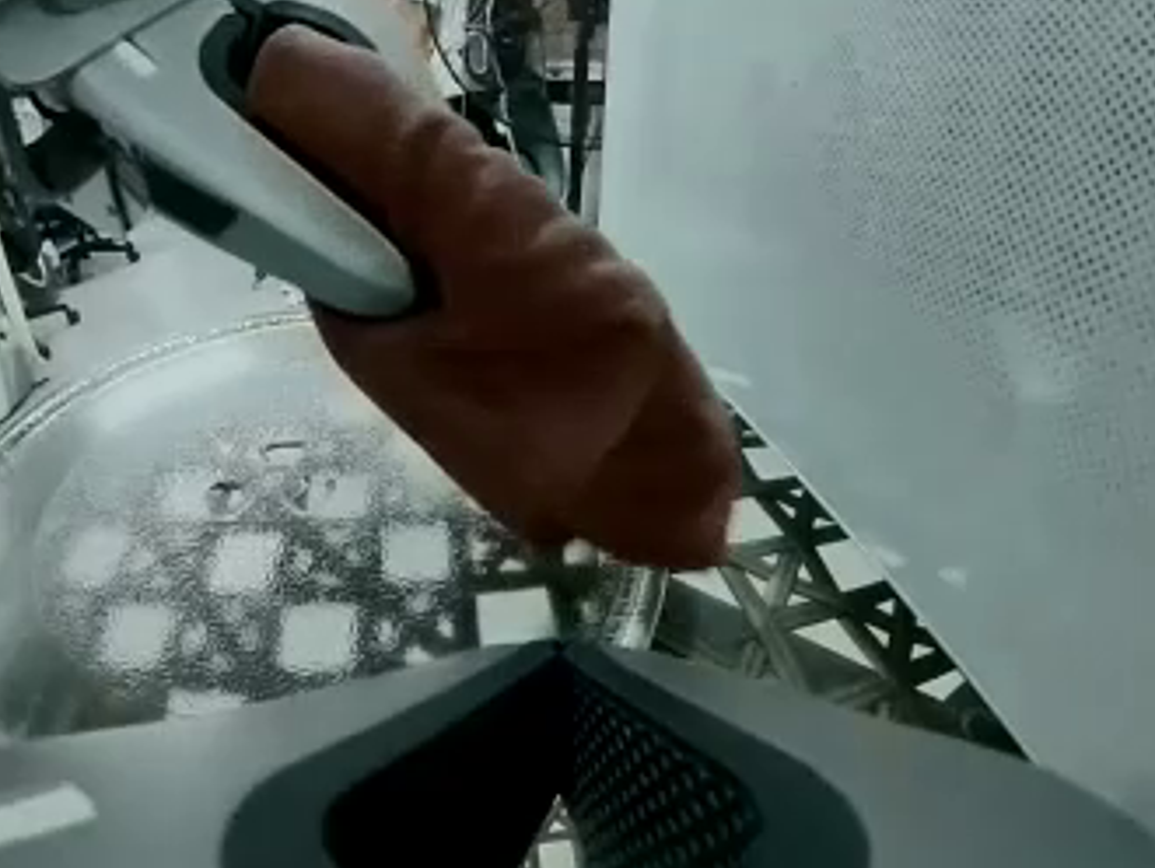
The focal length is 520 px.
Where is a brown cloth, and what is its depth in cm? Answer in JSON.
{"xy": [540, 372], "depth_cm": 13.2}
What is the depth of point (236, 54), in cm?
11.1
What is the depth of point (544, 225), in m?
0.127
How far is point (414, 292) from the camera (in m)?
0.129
